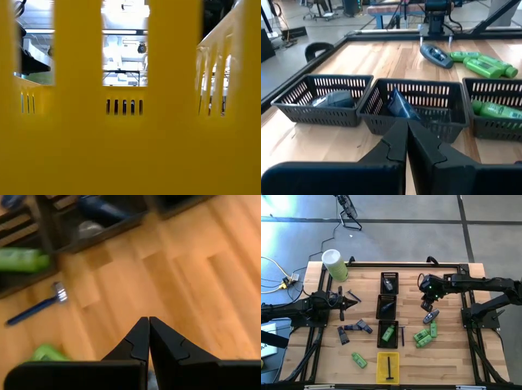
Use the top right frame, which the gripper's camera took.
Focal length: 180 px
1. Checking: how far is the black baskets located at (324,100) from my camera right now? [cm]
The depth is 32.1 centimetres.
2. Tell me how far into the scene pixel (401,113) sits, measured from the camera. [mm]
Roughly 300 millimetres.
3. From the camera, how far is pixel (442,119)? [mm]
Its depth is about 317 millimetres.
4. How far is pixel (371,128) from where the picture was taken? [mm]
Roughly 281 millimetres.
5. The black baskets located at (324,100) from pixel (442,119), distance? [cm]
My estimate is 21.6 centimetres.
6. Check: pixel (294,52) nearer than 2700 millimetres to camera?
no
